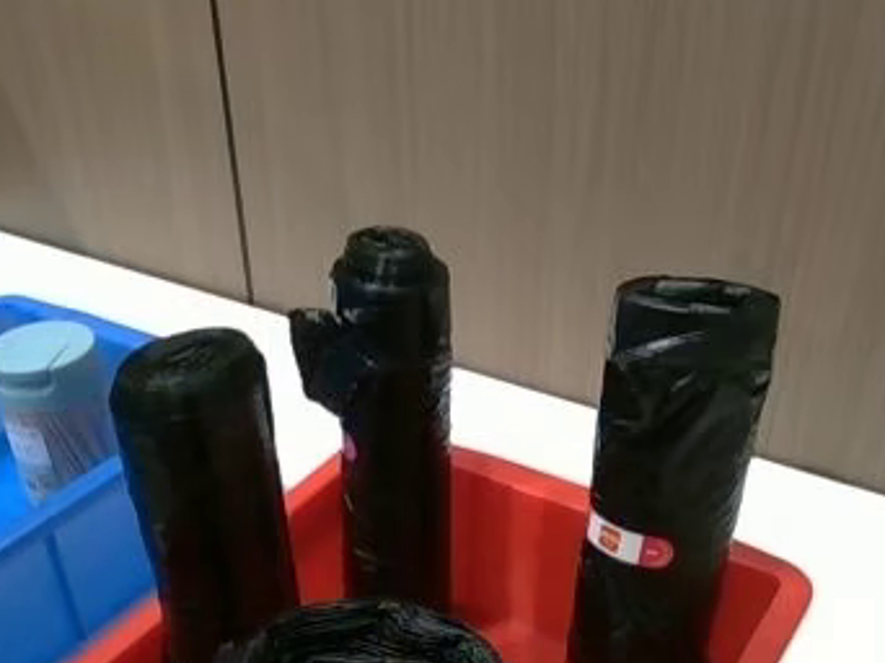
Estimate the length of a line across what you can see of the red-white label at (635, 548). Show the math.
True span ≈ 2.6 cm
Edges: (587, 530), (669, 561)
Apparent span = √((669 - 587)² + (561 - 530)²) = 88 px
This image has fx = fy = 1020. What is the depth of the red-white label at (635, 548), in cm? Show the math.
Distance from the camera = focal length × true span / apparent span = 1020 × 2.6 / 88 = 30.1 cm
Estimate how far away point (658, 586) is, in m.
0.308
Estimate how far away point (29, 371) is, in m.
0.433
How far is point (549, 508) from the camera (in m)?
0.368
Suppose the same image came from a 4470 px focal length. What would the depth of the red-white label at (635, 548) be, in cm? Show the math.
Distance from the camera = focal length × true span / apparent span = 4470 × 2.6 / 88 = 132.1 cm
